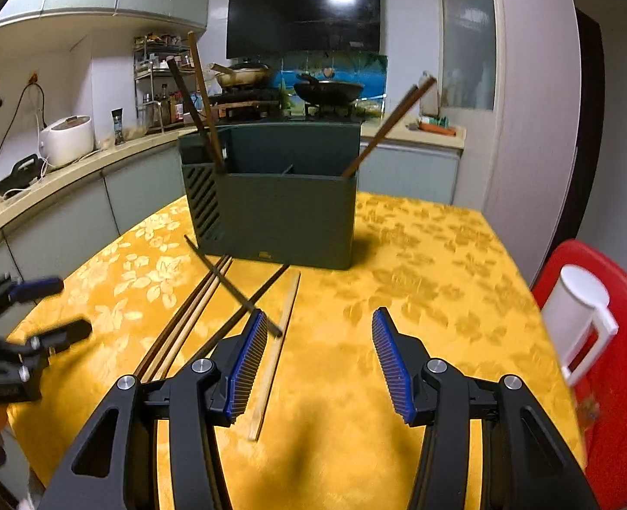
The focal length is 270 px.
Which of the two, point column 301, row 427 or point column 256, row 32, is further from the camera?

point column 256, row 32

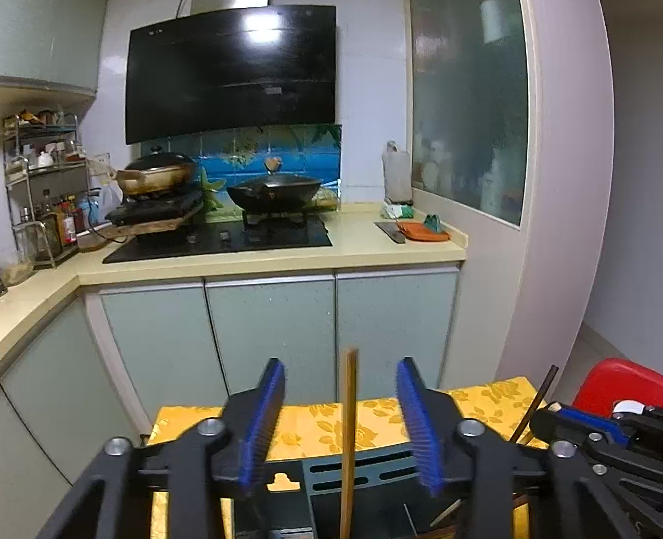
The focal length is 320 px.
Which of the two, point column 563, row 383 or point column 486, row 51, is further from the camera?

point column 563, row 383

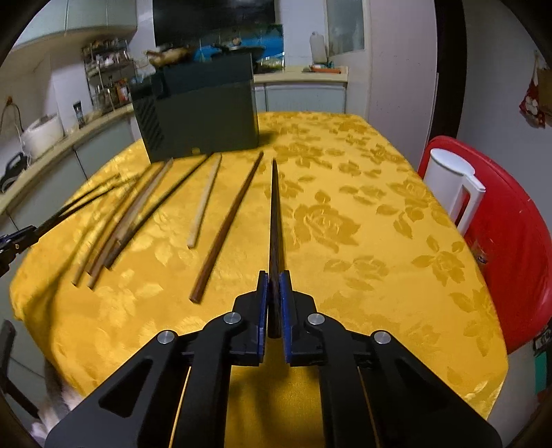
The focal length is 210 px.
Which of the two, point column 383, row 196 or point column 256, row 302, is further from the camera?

point column 383, row 196

